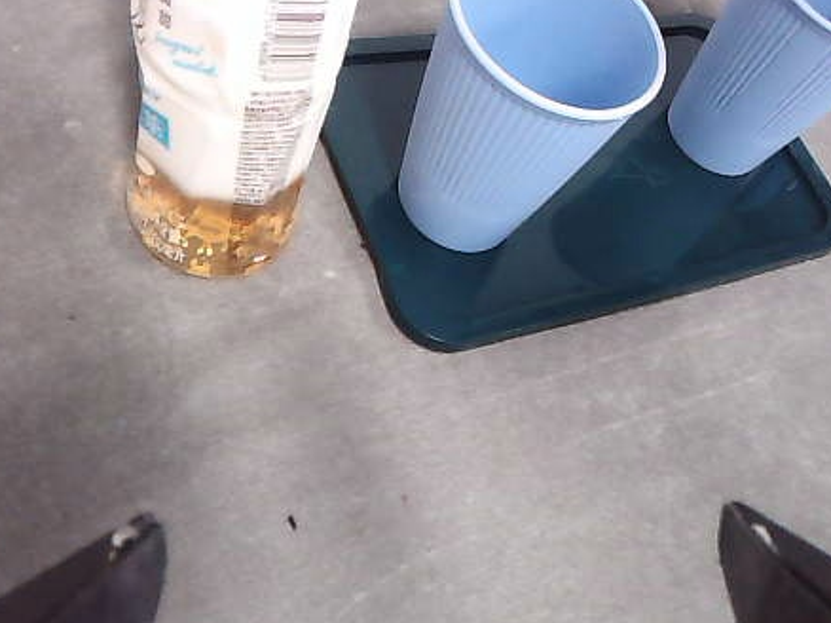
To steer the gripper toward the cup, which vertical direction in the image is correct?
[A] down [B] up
[B] up
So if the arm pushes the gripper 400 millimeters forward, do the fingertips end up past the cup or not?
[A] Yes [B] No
[A] Yes
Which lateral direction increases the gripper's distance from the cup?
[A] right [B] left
[B] left
